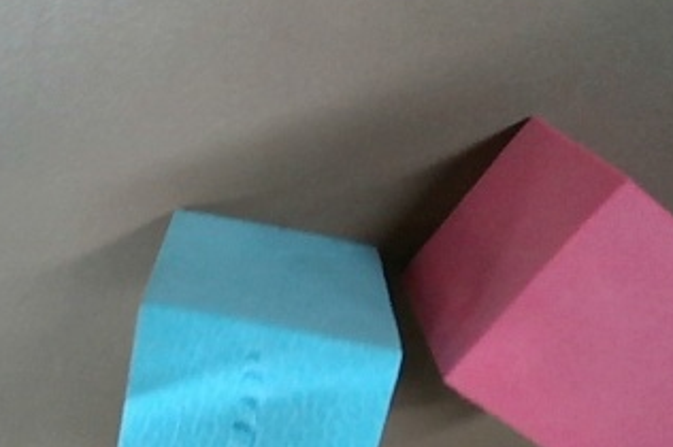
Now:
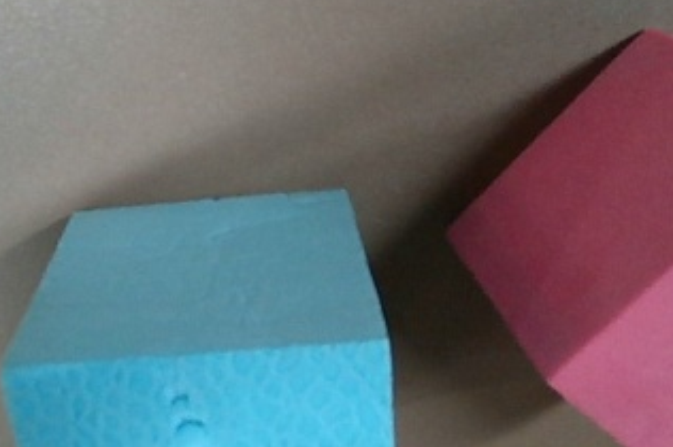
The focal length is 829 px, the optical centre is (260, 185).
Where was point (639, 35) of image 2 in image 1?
[528, 120]
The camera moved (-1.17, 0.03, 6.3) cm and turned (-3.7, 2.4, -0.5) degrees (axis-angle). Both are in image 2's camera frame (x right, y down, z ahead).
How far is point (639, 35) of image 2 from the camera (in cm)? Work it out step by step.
Same point in image 1: (528, 120)
Lens distortion: small
Corrected for the turn = (528, 120) rotated by (3.7, -2.4, 0.5) degrees = (493, 69)
Parallax in x = 493 − 639 = -146 px
Pixels from centre = 493 − 260 = 233 px
Depth = (focal length × move right − pixels from centre × move ahead) ÷ parallax = (829 × (-1.17) − 233 × 6.3) ÷ (-146) = (-969.93 − 1467.9) ÷ (-146) = -2437.83 ÷ (-146) = 16.7 cm
